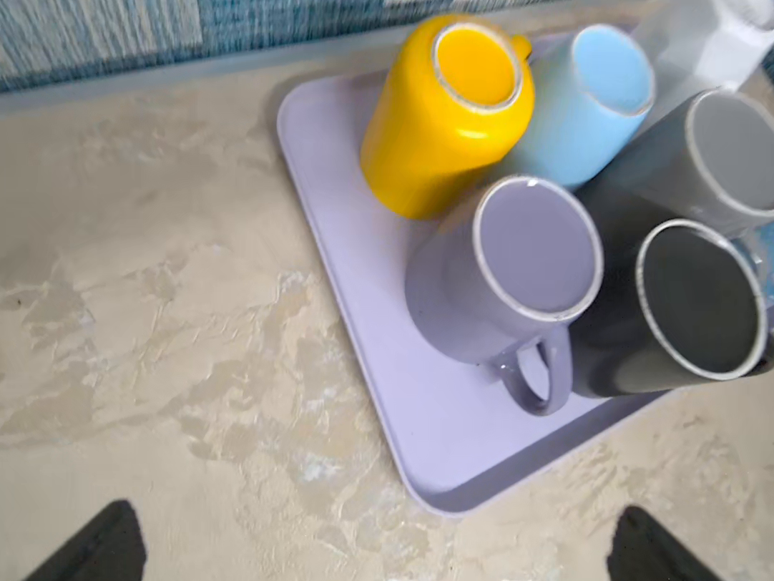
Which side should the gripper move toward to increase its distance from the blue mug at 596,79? left
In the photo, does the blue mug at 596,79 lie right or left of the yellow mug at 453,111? right
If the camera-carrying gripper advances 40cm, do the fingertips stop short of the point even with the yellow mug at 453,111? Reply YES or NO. NO
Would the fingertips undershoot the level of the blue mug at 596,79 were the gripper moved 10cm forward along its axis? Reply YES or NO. YES
